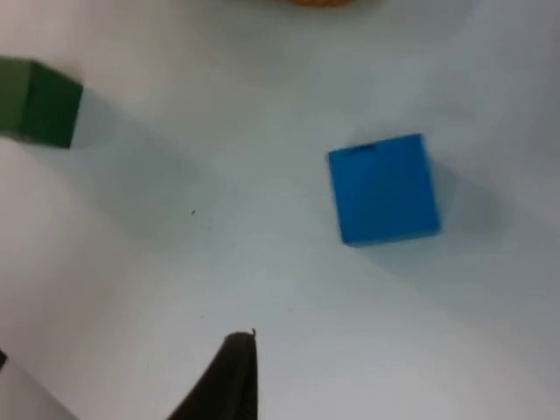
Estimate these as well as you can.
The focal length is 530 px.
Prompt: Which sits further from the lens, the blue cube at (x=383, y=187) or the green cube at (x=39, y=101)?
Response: The farther one is the green cube.

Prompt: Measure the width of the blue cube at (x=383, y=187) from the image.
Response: Around 48 mm, I'd say.

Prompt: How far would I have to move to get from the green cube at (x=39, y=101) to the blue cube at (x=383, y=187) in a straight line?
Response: Close to 225 mm.

